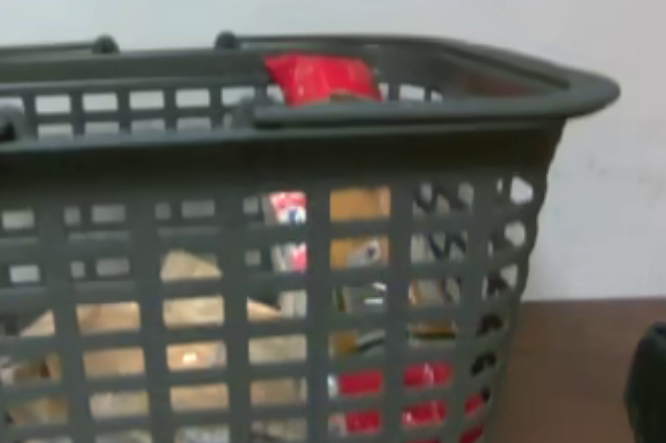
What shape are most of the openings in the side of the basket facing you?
Most of the openings are roughly rectangular.
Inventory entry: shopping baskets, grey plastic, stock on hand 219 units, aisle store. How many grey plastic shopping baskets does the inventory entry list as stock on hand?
219 units
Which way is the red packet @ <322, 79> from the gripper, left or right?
right
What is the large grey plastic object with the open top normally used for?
Carrying shopping or other goods
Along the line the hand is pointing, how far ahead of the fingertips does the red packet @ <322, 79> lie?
38.3 cm
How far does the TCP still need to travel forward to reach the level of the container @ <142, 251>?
15.1 cm
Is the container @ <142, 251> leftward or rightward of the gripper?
left
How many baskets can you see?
One basket
